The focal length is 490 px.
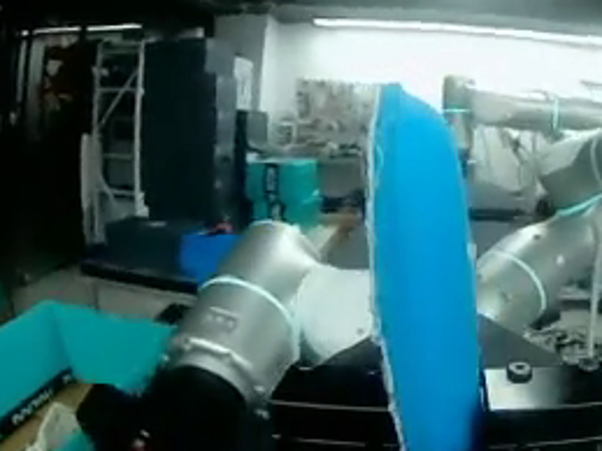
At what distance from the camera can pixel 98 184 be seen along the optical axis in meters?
3.867

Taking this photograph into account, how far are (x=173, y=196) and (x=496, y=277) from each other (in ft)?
6.071

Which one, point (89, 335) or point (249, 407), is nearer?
point (249, 407)

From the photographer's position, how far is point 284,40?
422.7cm

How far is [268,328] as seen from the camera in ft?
1.324

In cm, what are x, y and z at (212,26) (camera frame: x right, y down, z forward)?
(-92.1, -181.0, 438.1)

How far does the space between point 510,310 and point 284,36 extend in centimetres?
418.1

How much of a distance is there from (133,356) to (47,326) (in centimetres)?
18.4

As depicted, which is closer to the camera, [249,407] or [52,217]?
[249,407]

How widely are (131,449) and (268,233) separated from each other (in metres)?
0.249

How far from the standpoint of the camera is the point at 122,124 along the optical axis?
3863 mm

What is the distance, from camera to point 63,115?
382.9cm

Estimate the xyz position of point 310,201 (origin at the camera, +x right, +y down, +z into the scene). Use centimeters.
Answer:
(4.4, -11.4, 232.2)

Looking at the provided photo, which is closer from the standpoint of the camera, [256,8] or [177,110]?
[177,110]

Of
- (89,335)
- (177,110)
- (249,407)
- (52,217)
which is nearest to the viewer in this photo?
(249,407)

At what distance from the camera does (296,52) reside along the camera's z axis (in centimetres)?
420.8

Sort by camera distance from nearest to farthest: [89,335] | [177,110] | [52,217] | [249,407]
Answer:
[249,407] → [89,335] → [177,110] → [52,217]

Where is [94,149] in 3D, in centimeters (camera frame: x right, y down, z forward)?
(-177.0, -53.5, 385.2)

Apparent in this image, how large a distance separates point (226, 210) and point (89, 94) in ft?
8.536

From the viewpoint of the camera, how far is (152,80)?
6.968ft

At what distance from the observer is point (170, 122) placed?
83.32 inches

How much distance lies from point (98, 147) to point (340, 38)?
2308 mm

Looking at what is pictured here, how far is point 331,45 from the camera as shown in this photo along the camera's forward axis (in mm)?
4114
